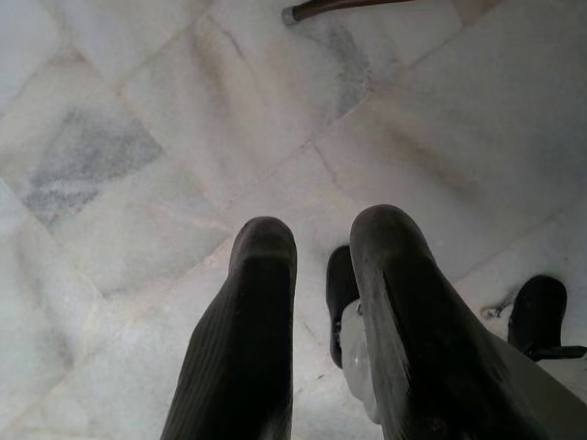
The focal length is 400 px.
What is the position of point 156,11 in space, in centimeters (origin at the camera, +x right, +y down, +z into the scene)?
(-23.4, -35.6, 67.3)

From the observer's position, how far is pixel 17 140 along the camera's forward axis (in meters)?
0.683

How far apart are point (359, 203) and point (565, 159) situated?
13.20 inches

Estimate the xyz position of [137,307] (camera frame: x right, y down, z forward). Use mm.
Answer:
(-262, 147, 671)

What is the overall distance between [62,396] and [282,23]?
2.409ft

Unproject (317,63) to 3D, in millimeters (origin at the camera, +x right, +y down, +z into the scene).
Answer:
(40, -260, 656)

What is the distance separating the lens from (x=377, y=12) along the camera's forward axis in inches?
25.45

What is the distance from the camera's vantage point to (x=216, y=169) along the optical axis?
2.170ft

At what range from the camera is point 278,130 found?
0.658 meters

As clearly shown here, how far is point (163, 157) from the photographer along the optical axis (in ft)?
2.188

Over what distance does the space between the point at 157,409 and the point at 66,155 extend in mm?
458

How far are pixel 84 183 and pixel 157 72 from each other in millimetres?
225

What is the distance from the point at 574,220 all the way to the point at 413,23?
409 millimetres

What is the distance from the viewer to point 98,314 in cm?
67.7

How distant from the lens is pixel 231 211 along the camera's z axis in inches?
25.95

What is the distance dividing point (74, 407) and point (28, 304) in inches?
7.65

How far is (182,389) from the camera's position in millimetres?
63

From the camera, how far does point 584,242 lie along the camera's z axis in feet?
2.042
